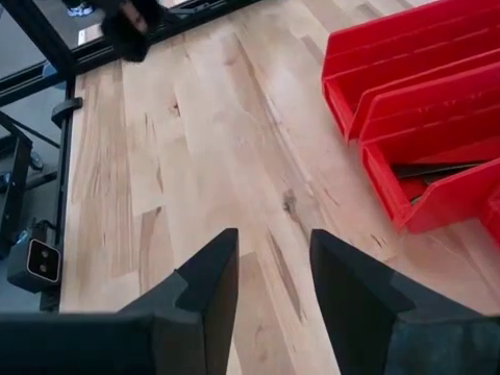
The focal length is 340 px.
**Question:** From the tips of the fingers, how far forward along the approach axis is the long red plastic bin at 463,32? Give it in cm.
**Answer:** 31.2

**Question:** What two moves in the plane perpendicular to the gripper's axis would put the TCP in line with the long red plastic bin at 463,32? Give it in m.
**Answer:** right 0.230, up 0.084

